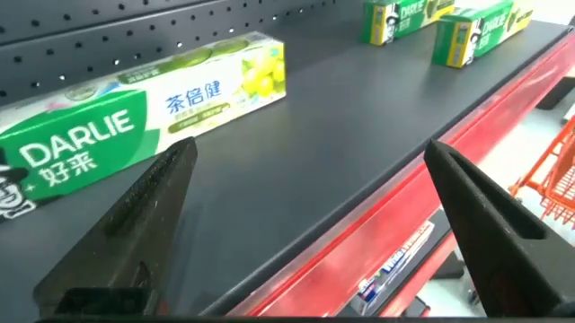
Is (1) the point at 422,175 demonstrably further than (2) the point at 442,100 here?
No

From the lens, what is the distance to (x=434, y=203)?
22.5 cm

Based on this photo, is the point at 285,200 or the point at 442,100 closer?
the point at 285,200

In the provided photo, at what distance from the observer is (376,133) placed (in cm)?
23.4

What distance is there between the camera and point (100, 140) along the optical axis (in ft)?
0.64

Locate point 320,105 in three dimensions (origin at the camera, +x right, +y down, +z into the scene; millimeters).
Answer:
(33, -56, 268)

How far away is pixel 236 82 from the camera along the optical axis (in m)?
0.24

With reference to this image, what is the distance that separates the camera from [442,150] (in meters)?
0.11

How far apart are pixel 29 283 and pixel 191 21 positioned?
0.30m

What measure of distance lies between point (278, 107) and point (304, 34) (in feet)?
0.62

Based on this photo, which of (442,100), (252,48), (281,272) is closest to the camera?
(281,272)

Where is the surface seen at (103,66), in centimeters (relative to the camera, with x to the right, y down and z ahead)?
(-19.3, -10.7, 31.5)

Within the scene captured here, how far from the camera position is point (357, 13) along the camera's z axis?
1.564ft

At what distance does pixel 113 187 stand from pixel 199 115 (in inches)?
3.14

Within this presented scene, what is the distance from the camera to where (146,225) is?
8.4 centimetres

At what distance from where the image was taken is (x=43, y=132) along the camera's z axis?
174mm

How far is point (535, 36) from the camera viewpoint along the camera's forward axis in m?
0.37

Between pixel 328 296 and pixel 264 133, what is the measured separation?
0.429 ft

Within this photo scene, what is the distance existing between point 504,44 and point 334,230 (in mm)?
351

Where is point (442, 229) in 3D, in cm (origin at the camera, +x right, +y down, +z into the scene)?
(35.8, 14.2, 66.4)

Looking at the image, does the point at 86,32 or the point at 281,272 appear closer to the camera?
the point at 281,272

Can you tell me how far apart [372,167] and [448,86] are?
0.486 ft

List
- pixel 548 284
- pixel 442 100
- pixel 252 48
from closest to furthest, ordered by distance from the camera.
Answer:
pixel 548 284, pixel 252 48, pixel 442 100
